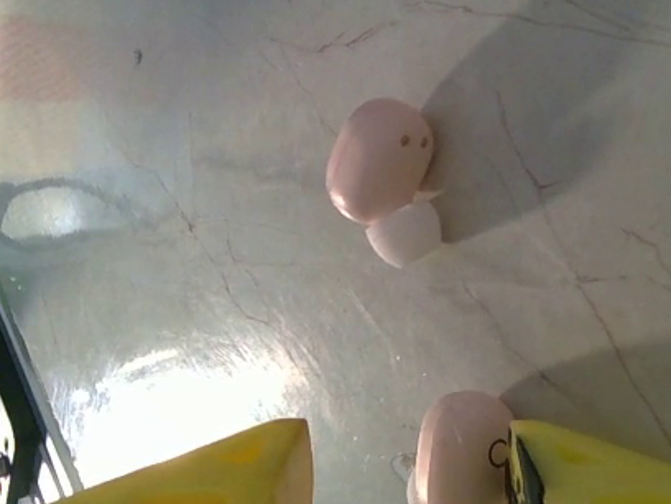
Q1. In terms of distance from the camera, does pixel (510,488) exceed pixel (268,114)? Answer yes or no.
A1. no

Q2. From the camera, how far is pixel (314,386)? Use a full sentence.
A2. The photo places pixel (314,386) at a depth of 14.3 centimeters.

Q3. please estimate depth for pixel (316,317)
Use a full sentence.
A3. From where the picture was taken, pixel (316,317) is about 14.0 centimeters away.

Q4. Give me the range from the camera to pixel (556,139). Use a full sentence.
A4. Looking through the camera, pixel (556,139) is about 9.0 centimeters away.

Q5. Pixel (268,114) from pixel (556,139), distance? Use a full sentence.
A5. Taking depth into account, pixel (268,114) and pixel (556,139) are 7.3 centimeters apart.

Q6. I'm trying to tell which is farther from the camera, pixel (282,320) or pixel (334,9). Use a full sentence.
A6. As for pixel (282,320) and pixel (334,9), the farther away is pixel (282,320).

Q7. Estimate, in the real 3D scene, the distance from pixel (282,320) to pixel (510,488). Use a full sentence.
A7. The vector from pixel (282,320) to pixel (510,488) has a length of 7.1 centimeters.

Q8. Kindly provide the distance between pixel (334,9) and pixel (316,317). Use a full sentence.
A8. The distance of pixel (334,9) from pixel (316,317) is about 6.3 centimeters.

